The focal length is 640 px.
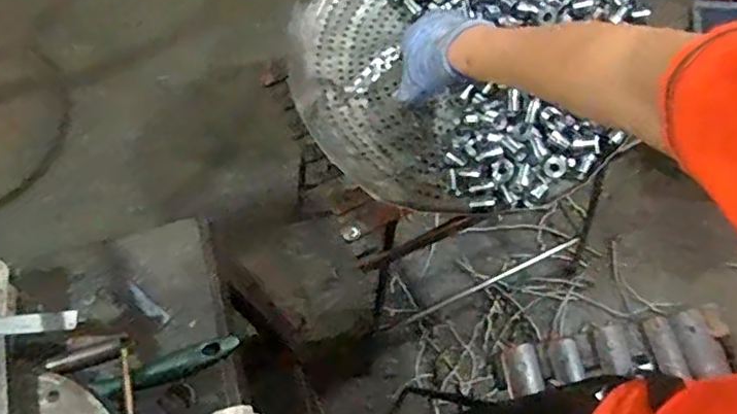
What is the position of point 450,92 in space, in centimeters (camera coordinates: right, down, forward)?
(9.2, -12.7, 70.3)

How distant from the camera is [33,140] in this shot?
1444 millimetres

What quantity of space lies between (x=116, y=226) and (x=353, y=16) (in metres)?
0.895

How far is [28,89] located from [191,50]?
1.289 ft

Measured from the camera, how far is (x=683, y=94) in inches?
12.71

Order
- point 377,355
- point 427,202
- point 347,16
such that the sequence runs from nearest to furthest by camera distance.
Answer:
1. point 427,202
2. point 347,16
3. point 377,355

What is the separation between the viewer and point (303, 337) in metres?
1.225

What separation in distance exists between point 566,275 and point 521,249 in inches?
4.15

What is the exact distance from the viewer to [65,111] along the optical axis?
4.916 ft

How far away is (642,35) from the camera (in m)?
0.405

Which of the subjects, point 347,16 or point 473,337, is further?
point 473,337

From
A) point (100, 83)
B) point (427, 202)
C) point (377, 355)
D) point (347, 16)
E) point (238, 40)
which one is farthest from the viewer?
point (238, 40)

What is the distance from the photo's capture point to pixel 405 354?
1.239 m

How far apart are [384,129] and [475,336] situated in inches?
27.05

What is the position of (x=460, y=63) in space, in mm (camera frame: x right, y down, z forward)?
(81, -126, 558)

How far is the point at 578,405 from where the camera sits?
1.929 feet

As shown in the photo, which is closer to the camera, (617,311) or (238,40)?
(617,311)

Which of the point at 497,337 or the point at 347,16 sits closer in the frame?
the point at 347,16

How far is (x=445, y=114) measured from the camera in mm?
691

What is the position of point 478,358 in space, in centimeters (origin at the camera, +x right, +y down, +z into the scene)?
(21.8, 29.9, 123.9)

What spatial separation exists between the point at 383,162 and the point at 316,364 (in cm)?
65.1

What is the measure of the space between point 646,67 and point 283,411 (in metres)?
0.727

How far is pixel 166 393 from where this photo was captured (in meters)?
0.536
